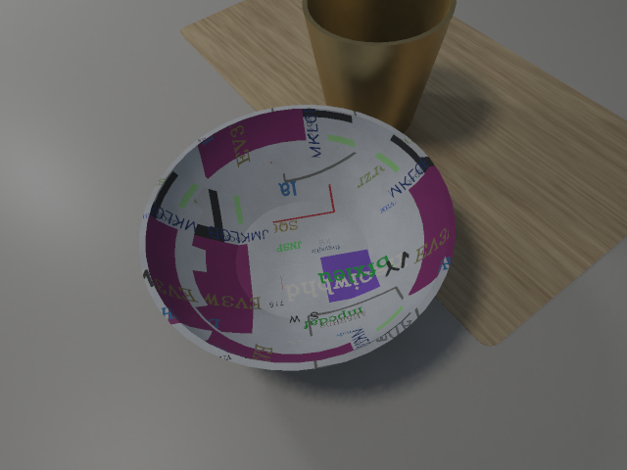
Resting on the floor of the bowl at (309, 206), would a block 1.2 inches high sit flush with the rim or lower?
yep
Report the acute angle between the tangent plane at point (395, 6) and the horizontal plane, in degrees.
approx. 81°
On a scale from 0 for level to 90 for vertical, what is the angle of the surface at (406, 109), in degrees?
approx. 81°
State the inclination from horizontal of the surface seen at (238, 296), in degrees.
approx. 40°
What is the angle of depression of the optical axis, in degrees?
approx. 58°
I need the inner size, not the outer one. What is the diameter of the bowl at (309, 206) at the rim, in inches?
approx. 6.1 inches
